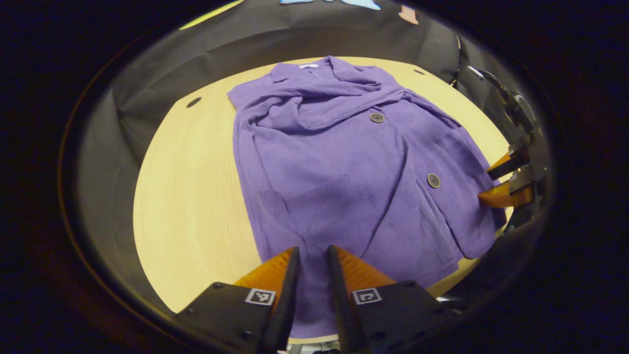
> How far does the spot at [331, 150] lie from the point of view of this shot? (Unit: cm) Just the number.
19.3
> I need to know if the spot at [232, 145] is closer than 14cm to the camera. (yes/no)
No
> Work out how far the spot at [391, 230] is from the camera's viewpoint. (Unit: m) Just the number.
0.138
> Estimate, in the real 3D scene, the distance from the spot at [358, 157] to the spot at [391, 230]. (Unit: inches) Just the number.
4.1
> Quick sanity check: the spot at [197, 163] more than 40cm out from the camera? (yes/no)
No
